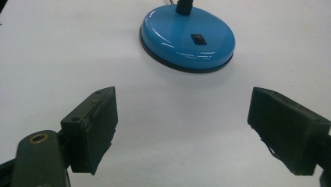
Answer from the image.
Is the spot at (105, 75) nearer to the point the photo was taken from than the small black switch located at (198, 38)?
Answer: yes
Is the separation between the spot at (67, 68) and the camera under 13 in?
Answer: yes
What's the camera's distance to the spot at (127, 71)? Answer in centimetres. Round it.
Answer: about 20 cm
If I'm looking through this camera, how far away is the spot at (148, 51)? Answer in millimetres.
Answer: about 224 mm
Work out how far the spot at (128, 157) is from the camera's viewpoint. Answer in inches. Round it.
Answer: about 5 in
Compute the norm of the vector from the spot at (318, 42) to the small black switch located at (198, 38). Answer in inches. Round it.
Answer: about 11 in
